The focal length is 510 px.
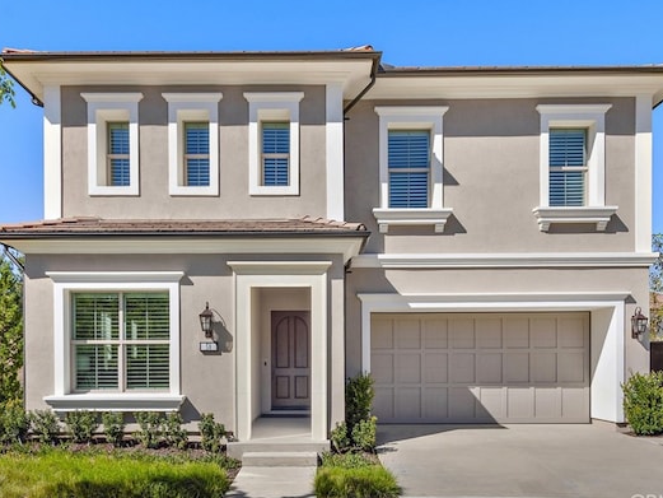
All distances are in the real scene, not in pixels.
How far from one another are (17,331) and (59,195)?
2798 millimetres

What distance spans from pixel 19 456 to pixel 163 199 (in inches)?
184

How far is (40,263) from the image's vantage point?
28.3 feet

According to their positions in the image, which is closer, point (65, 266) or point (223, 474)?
point (223, 474)

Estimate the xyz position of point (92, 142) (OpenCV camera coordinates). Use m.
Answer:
(-4.47, -2.00, 9.57)

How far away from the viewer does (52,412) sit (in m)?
8.51

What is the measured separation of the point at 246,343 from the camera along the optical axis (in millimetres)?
8487

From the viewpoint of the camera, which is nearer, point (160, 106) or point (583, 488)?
point (583, 488)

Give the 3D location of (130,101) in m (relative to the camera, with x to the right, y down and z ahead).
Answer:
(-3.77, -2.77, 9.58)

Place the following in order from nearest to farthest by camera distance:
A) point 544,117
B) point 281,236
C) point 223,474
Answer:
point 223,474
point 281,236
point 544,117

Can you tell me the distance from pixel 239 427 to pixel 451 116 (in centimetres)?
711

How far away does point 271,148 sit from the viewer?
9.90m

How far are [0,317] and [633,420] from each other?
1228cm

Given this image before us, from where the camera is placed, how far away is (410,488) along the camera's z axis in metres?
6.87

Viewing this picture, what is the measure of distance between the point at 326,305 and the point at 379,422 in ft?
12.2

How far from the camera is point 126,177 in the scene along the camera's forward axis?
996cm

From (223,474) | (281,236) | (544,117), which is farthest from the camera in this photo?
(544,117)

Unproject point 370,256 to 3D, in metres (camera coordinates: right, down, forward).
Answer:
(0.78, 0.15, 10.13)

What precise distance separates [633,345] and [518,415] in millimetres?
2664

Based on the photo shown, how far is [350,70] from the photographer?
9.26m

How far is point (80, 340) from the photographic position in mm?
8857

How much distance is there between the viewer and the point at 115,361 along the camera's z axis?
29.2 feet

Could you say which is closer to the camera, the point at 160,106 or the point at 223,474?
the point at 223,474
